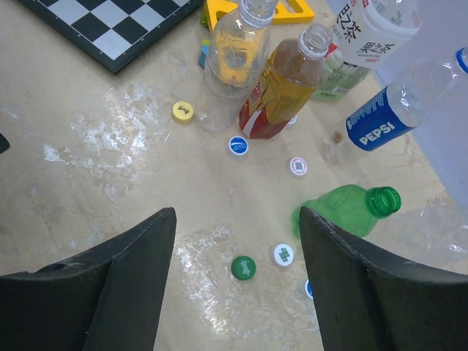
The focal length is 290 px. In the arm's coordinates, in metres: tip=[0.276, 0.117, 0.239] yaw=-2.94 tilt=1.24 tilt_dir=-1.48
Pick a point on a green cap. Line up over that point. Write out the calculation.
Green cap: at (243, 267)
Going straight down, the gripper lands at: (181, 254)
Gap right in the image: about 0.076 m
Gap up in the image: about -0.014 m
Image right, in the arm's axes = (cos(yaw), sin(yaw)) = (cos(-2.94), sin(-2.94)) = (-0.980, -0.200)
Image up, in the arm's axes = (-sin(yaw), cos(yaw)) = (0.200, -0.980)
Move = gap right * image right + gap up * image up = 0.076 * (-0.980, -0.200) + (-0.014) * (0.200, -0.980) = (-0.077, -0.001) m
Goal = tip + move = (0.276, 0.117) + (-0.077, -0.001) = (0.199, 0.116) m
Distance to move = sqrt((-0.077)^2 + (-0.001)^2) = 0.077 m
Lined up to begin with (within 0.02 m)? 0.077 >= 0.02, so no
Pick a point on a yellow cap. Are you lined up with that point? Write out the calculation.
Yellow cap: at (183, 110)
Going straight down, the gripper lands at: (181, 254)
Gap right in the image: about -0.013 m
Gap up in the image: about 0.192 m
Image right, in the arm's axes = (cos(yaw), sin(yaw)) = (cos(-2.94), sin(-2.94)) = (-0.980, -0.200)
Image up, in the arm's axes = (-sin(yaw), cos(yaw)) = (0.200, -0.980)
Move = gap right * image right + gap up * image up = -0.013 * (-0.980, -0.200) + 0.192 * (0.200, -0.980) = (0.051, -0.186) m
Goal = tip + move = (0.276, 0.117) + (0.051, -0.186) = (0.327, -0.069) m
Distance to move = sqrt(0.051^2 + (-0.186)^2) = 0.193 m
Lined up (within 0.02 m)? 0.193 >= 0.02, so no
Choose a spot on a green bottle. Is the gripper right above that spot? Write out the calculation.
Green bottle: at (353, 208)
Going straight down, the gripper lands at: (181, 254)
Gap right in the image: about 0.160 m
Gap up in the image: about 0.041 m
Image right, in the arm's axes = (cos(yaw), sin(yaw)) = (cos(-2.94), sin(-2.94)) = (-0.980, -0.200)
Image up, in the arm's axes = (-sin(yaw), cos(yaw)) = (0.200, -0.980)
Move = gap right * image right + gap up * image up = 0.160 * (-0.980, -0.200) + 0.041 * (0.200, -0.980) = (-0.149, -0.072) m
Goal = tip + move = (0.276, 0.117) + (-0.149, -0.072) = (0.127, 0.045) m
Distance to move = sqrt((-0.149)^2 + (-0.072)^2) = 0.165 m
Lined up (within 0.02 m)? 0.165 >= 0.02, so no
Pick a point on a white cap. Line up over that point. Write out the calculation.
White cap: at (281, 252)
Going straight down, the gripper lands at: (181, 254)
Gap right in the image: about 0.130 m
Gap up in the image: about 0.005 m
Image right, in the arm's axes = (cos(yaw), sin(yaw)) = (cos(-2.94), sin(-2.94)) = (-0.980, -0.200)
Image up, in the arm's axes = (-sin(yaw), cos(yaw)) = (0.200, -0.980)
Move = gap right * image right + gap up * image up = 0.130 * (-0.980, -0.200) + 0.005 * (0.200, -0.980) = (-0.126, -0.031) m
Goal = tip + move = (0.276, 0.117) + (-0.126, -0.031) = (0.150, 0.086) m
Distance to move = sqrt((-0.126)^2 + (-0.031)^2) = 0.130 m
Lined up to begin with (within 0.02 m)? 0.130 >= 0.02, so no
